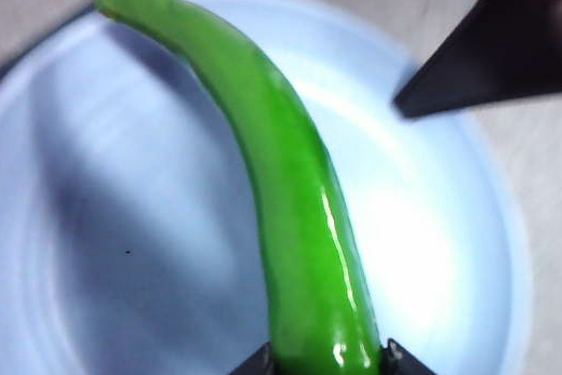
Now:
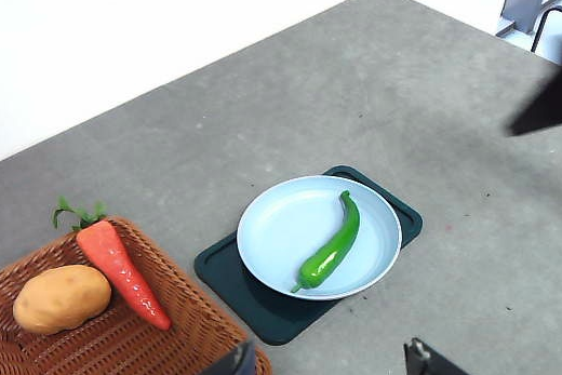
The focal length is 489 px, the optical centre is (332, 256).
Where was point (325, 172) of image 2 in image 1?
out of view
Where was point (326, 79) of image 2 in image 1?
out of view
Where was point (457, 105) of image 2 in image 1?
out of view
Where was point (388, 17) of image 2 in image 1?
out of view
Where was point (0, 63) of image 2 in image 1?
out of view
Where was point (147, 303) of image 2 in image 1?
out of view
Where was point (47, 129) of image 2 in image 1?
out of view
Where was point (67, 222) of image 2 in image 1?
out of view
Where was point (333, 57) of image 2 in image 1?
out of view
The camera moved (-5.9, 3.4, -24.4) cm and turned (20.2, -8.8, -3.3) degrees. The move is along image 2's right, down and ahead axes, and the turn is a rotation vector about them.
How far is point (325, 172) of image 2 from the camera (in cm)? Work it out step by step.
Match in image 1: out of view, so can't triangulate
Estimated depth ≈ 70.4 cm
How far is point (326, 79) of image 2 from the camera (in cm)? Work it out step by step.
Match in image 1: out of view, so can't triangulate
Estimated depth ≈ 85.2 cm
